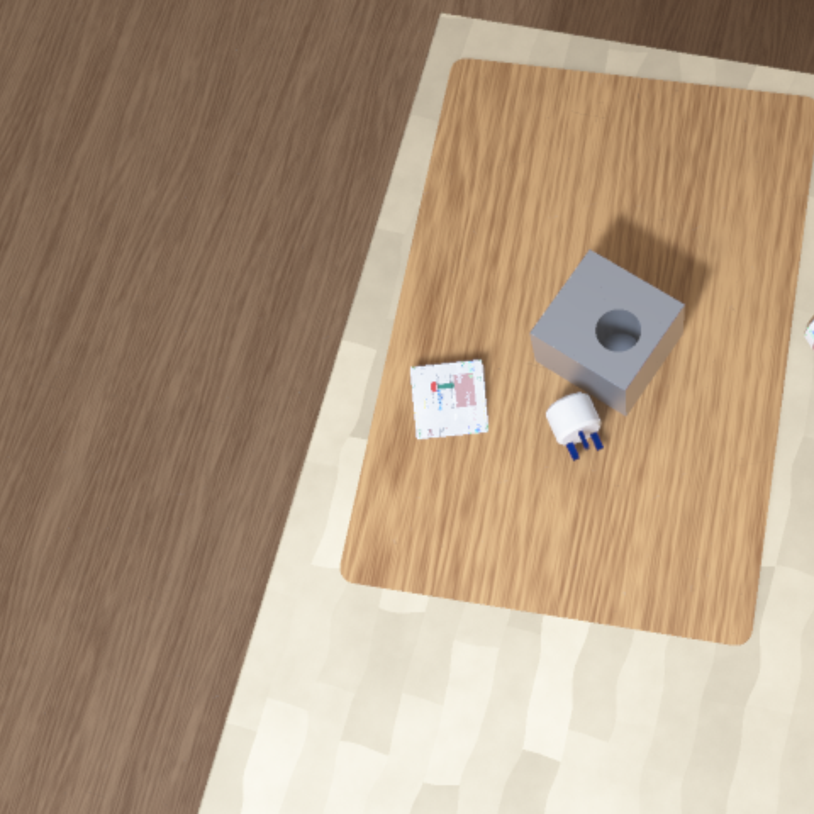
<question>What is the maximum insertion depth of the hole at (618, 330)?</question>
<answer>5.3 centimetres.</answer>
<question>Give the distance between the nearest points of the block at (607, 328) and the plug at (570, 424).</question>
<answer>0.8 centimetres.</answer>
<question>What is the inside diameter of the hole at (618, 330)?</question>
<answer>3.8 centimetres.</answer>
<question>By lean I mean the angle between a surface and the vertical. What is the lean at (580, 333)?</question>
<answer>90°.</answer>
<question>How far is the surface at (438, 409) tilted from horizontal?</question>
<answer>15°.</answer>
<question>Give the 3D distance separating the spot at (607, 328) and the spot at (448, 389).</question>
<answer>14.8 centimetres.</answer>
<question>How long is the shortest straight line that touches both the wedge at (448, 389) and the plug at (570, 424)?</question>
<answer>5.4 centimetres.</answer>
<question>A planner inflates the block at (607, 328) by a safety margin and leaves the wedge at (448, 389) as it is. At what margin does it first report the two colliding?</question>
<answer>4.6 centimetres.</answer>
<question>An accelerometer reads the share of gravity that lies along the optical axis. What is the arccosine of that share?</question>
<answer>21°.</answer>
